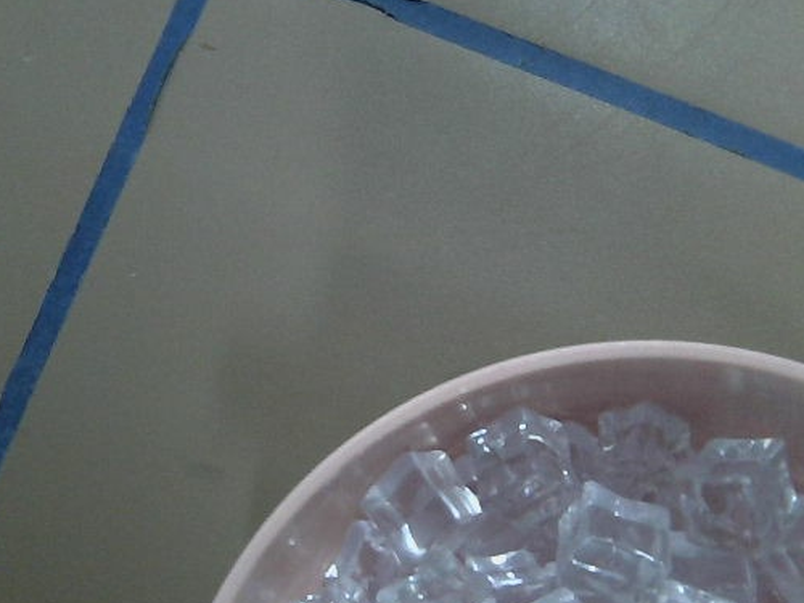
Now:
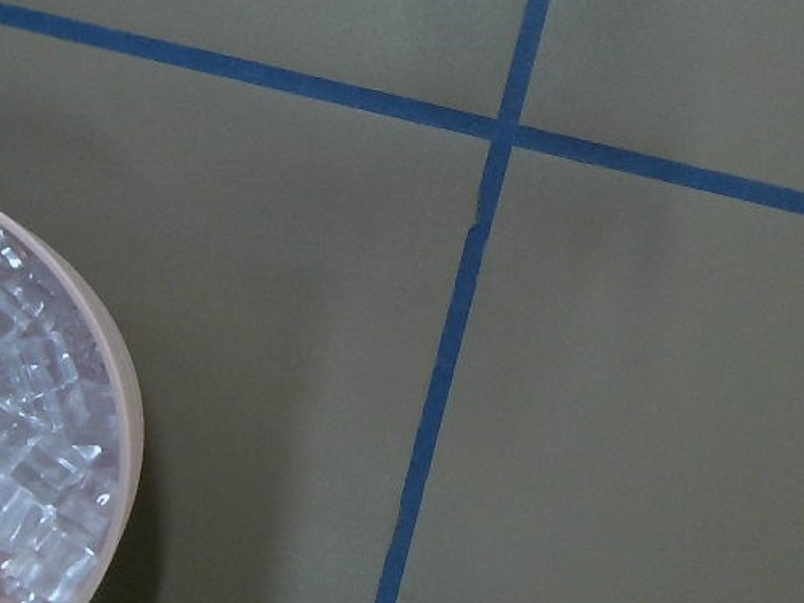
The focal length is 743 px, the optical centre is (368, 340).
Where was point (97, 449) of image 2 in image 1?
out of view
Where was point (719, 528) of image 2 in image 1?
out of view
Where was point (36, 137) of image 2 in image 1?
[681, 280]
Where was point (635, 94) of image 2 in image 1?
out of view
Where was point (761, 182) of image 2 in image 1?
out of view
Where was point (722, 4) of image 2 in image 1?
out of view
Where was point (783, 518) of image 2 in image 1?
out of view
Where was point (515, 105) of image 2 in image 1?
out of view
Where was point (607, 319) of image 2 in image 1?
out of view
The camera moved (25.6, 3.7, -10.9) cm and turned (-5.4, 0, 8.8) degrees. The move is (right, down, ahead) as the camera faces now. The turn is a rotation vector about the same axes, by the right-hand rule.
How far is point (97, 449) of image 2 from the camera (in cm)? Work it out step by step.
Same point in image 1: out of view, so can't triangulate
Depth ~ 30.4 cm
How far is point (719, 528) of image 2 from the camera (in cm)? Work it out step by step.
Same point in image 1: out of view, so can't triangulate
Depth ~ 35.2 cm
